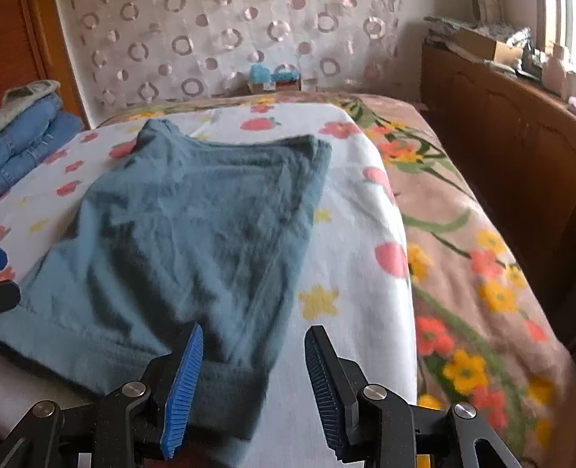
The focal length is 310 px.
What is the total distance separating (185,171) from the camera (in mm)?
284

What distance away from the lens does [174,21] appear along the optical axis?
158.8 cm

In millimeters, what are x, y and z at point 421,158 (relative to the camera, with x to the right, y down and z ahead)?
(399, -224, 852)

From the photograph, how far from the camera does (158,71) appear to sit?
1810mm

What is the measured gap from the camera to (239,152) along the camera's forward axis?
0.309 metres

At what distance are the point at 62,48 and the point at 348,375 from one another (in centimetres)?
254.8

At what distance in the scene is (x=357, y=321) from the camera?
16.3cm

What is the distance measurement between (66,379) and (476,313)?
54.1 cm

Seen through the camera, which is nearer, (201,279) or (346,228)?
(201,279)

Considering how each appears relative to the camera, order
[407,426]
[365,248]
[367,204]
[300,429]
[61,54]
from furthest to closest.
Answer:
1. [61,54]
2. [367,204]
3. [365,248]
4. [300,429]
5. [407,426]

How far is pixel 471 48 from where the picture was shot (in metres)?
1.221

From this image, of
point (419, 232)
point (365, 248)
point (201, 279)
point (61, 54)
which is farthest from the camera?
point (61, 54)

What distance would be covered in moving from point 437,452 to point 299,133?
1.130 feet

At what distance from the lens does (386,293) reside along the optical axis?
175 mm

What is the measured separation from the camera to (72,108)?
5.734 ft

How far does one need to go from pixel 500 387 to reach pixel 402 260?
343 millimetres

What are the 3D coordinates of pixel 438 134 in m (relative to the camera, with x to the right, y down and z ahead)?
(0.952, -0.623, 1.726)

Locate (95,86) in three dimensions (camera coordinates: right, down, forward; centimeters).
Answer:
(-138.7, -112.8, 180.9)

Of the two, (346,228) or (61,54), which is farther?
(61,54)

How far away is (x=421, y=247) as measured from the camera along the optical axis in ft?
1.875

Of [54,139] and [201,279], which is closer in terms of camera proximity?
[201,279]

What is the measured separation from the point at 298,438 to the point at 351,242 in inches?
5.14

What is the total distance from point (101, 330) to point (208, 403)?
0.297 ft
